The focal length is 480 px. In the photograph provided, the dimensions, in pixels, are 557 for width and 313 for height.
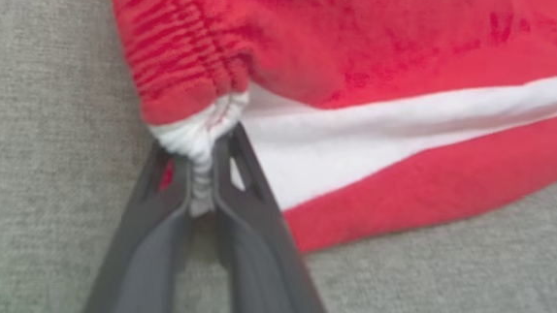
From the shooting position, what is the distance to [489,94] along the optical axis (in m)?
0.164

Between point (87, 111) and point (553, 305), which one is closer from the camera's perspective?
point (87, 111)

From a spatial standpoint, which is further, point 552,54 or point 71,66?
point 552,54

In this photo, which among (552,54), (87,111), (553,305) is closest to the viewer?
(87,111)

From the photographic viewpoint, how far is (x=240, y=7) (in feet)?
0.306

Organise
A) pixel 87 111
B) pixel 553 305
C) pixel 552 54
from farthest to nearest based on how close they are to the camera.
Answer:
1. pixel 552 54
2. pixel 553 305
3. pixel 87 111

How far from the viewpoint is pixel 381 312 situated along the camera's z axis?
0.124 meters

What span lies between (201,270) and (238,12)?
0.058 metres

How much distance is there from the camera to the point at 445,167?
15.0 cm

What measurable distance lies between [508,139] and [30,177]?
14.6 centimetres

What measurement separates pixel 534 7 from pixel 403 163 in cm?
12.3

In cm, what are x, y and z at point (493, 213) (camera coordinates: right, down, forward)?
(6.4, 1.7, 15.7)

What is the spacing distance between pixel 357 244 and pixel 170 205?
0.069m

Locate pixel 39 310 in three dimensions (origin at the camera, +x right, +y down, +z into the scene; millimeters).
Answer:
(-48, 31, 94)

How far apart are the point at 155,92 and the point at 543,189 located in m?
0.139

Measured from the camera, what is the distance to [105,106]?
122 millimetres

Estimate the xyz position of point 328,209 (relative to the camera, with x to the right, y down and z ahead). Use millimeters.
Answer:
(12, 13, 128)

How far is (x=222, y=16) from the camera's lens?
91 millimetres

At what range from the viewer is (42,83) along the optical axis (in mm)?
118

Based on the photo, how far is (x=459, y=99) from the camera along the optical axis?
15.7 cm

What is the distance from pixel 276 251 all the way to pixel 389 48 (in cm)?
9.2

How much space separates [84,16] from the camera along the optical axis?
0.439 feet
